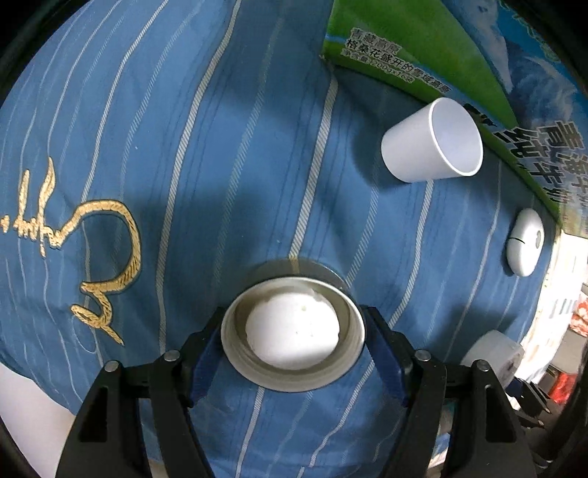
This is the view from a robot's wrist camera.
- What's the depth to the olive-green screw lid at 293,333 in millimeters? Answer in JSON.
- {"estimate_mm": 97}
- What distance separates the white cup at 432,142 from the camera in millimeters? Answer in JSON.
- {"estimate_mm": 62}
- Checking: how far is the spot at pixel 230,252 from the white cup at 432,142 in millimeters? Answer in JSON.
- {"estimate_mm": 98}
